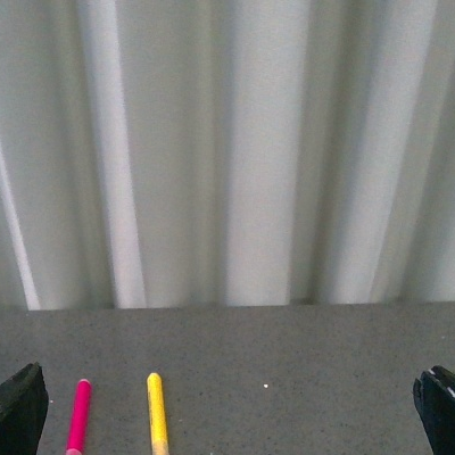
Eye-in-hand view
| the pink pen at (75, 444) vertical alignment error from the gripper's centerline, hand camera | Down: 28.8 centimetres |
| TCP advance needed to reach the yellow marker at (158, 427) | 24.2 centimetres |
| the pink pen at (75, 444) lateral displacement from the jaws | Left: 11.8 centimetres |
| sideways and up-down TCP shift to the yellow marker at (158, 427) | Left: 3.8 centimetres, down: 28.6 centimetres |
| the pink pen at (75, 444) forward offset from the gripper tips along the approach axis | 22.2 centimetres |
